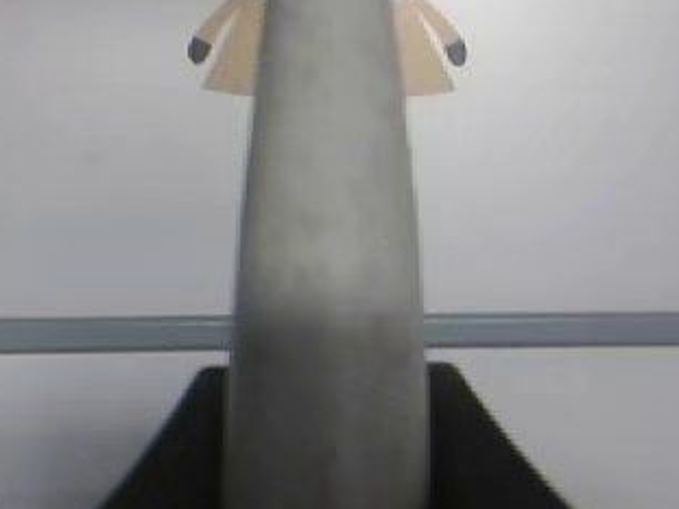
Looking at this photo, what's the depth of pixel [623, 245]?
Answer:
Maybe 26.9 centimetres.
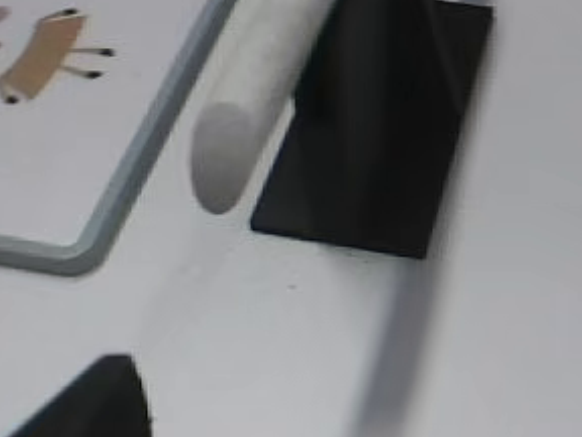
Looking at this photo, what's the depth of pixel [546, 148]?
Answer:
Maybe 43.8 centimetres.
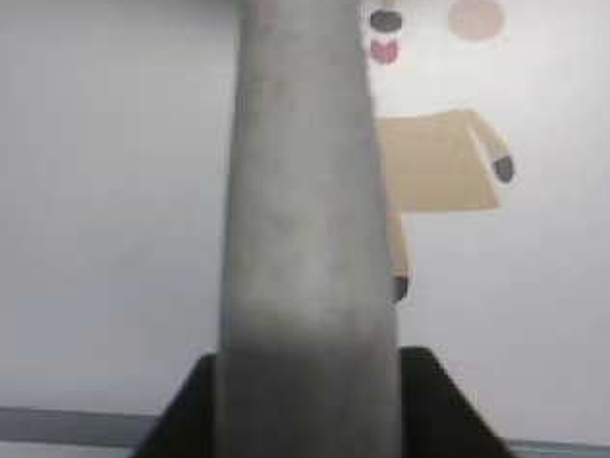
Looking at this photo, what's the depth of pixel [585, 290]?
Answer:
Maybe 23.1 centimetres.
